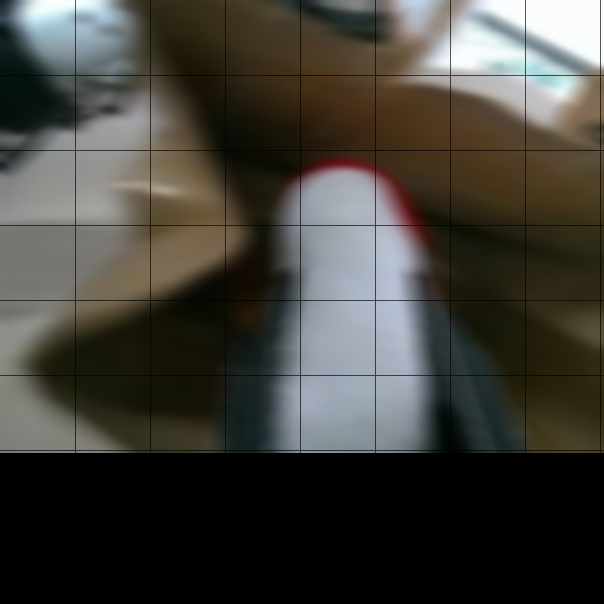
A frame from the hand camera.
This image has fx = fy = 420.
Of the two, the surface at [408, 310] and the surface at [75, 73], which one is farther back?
surface at [75, 73]

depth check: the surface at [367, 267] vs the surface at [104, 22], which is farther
surface at [104, 22]

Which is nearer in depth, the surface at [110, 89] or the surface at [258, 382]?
surface at [258, 382]

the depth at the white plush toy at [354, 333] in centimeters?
5.8

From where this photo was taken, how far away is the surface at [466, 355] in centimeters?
6.4

